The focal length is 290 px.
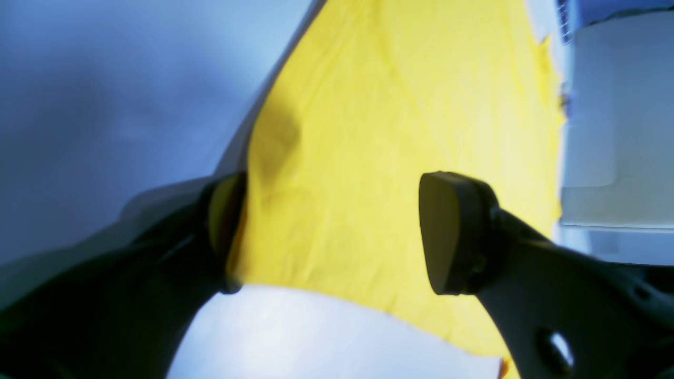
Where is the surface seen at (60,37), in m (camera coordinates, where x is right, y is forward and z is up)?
(-0.075, 0.074, 0.041)

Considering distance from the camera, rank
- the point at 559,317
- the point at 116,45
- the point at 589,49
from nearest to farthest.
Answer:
the point at 559,317 < the point at 116,45 < the point at 589,49

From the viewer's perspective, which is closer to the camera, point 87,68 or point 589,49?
point 87,68

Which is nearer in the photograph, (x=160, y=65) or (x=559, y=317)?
(x=559, y=317)

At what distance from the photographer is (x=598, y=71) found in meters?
0.552

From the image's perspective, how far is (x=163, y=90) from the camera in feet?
0.297

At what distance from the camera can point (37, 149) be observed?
72mm

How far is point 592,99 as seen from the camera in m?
0.543

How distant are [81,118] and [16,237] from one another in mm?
34

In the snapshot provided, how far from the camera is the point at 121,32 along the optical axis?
0.273 feet

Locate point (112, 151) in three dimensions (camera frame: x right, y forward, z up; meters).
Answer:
(-0.067, 0.082, 0.012)

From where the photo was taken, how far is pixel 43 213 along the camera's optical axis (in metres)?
0.073

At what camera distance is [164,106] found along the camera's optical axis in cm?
9.1

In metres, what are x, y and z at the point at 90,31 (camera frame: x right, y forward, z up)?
(-0.070, 0.078, 0.045)

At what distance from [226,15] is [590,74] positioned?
0.711m

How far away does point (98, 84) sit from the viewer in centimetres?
8.0

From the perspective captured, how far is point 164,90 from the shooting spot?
0.091 m

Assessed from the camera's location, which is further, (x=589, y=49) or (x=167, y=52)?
(x=589, y=49)

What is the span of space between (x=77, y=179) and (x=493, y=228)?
0.369 ft

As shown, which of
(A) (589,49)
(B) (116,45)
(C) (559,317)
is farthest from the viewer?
(A) (589,49)

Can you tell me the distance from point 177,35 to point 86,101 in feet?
0.113
